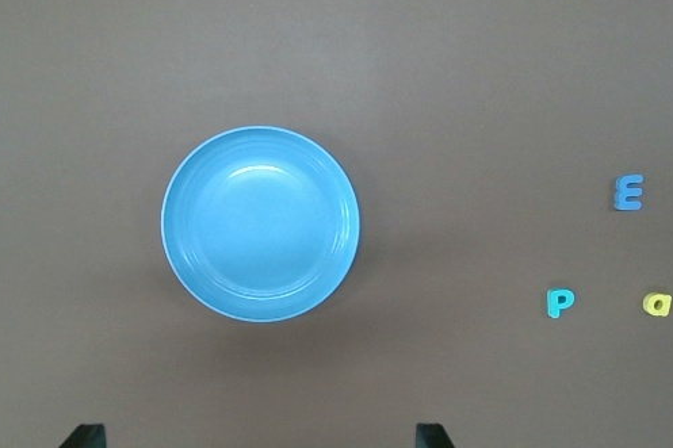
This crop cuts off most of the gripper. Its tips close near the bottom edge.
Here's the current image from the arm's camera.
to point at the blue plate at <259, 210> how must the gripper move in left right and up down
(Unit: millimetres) 27 left, 57 up
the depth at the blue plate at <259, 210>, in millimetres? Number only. 538
